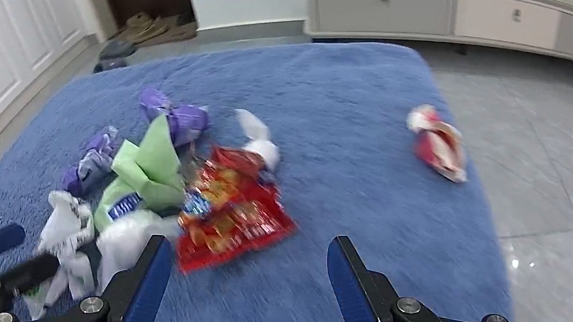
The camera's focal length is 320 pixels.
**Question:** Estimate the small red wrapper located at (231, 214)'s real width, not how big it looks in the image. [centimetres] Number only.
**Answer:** 6.6

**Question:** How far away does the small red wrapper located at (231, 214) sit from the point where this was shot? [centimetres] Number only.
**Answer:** 20.7

